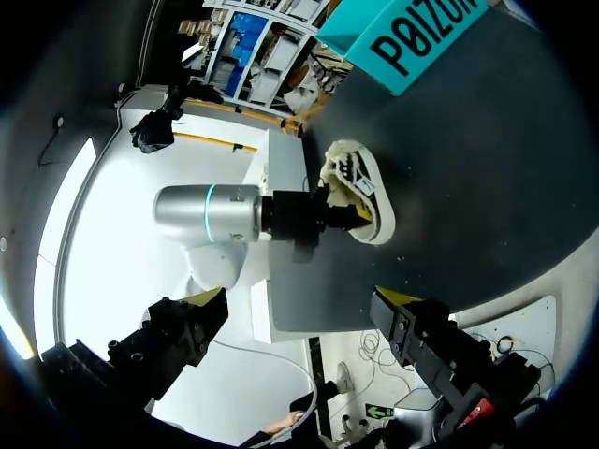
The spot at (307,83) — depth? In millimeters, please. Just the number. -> 1890
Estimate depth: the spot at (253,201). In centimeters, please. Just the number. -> 28.7
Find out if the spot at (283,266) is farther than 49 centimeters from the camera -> yes
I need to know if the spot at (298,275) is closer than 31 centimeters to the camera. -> no
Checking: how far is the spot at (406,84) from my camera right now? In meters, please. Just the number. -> 0.292
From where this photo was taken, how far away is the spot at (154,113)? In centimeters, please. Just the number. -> 108.7
